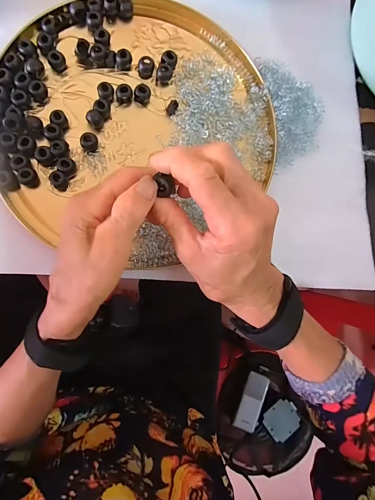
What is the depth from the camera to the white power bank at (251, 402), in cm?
64.7
